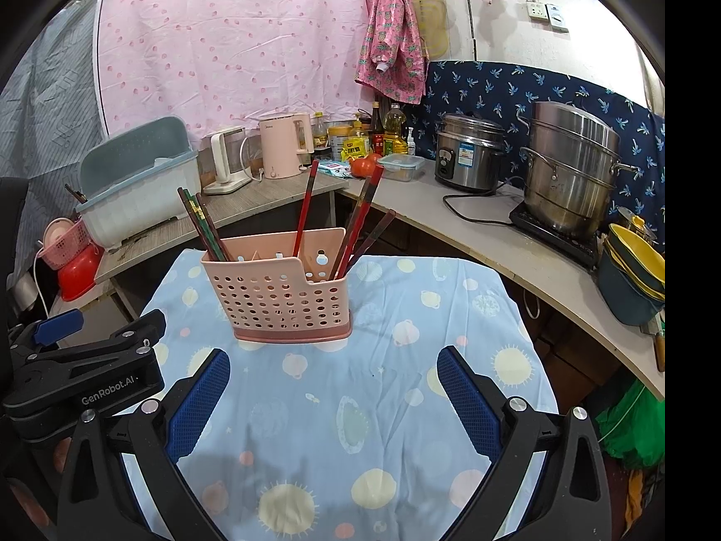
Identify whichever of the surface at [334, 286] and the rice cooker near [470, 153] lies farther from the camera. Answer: The rice cooker near [470, 153].
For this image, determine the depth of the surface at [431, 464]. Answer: ~21.2 centimetres.
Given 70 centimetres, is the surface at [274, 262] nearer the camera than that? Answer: Yep.
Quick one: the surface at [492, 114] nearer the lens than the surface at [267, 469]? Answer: Nope.
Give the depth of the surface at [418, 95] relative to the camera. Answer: ~90.7 centimetres.
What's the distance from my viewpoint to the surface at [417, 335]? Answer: ~35.5 centimetres.
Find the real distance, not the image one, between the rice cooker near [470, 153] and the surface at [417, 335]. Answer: ~64.4 centimetres.
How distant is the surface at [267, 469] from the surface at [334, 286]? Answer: ~23.3 centimetres.
